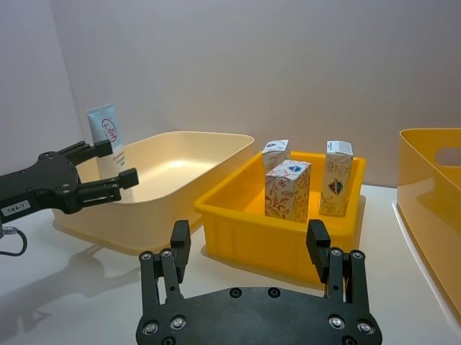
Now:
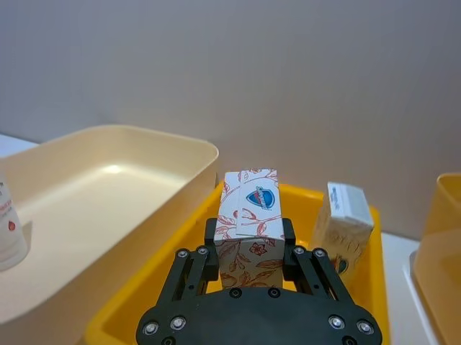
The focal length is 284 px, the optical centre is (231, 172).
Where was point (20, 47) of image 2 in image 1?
[109, 85]
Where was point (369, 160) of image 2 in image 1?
[361, 132]
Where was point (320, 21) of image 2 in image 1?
[314, 43]
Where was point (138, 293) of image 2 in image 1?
[216, 197]
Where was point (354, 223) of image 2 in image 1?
[340, 155]
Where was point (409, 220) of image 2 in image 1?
[397, 173]
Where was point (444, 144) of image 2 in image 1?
[409, 113]
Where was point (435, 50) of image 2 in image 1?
[389, 52]
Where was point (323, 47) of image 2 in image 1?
[318, 59]
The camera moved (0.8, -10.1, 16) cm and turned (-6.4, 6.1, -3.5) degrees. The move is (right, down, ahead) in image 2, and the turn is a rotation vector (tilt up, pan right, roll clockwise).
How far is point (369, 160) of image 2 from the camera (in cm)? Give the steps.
Same point in image 1: (361, 132)
Lens distortion: small
With the camera's turn undone = (361, 132) rotated by (6.4, -6.1, 3.5) degrees = (331, 108)
Shift in y = 108 - 160 = -52 px
Pixels from centre = 108 - 172 = -64 px
Depth = (focal length * move down - pixels from centre * move ahead) / shift = (284 * (-10.1) - (-64) * 16) / (-52) = (-2868.4 - (-1024)) / (-52) = -1844.4 / (-52) = 35.5 cm
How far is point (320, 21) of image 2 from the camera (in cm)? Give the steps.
Same point in image 1: (314, 43)
Lens distortion: small
With the camera's turn undone = (314, 43) rotated by (6.4, -6.1, 3.5) degrees = (295, 11)
Shift in x = 295 - 320 = -25 px
Pixels from centre = 295 - 231 = 64 px
Depth = (focal length * move right - pixels from centre * move ahead) / shift = (284 * 0.8 - 64 * 16) / (-25) = (227.2 - 1024) / (-25) = -796.8 / (-25) = 31.9 cm
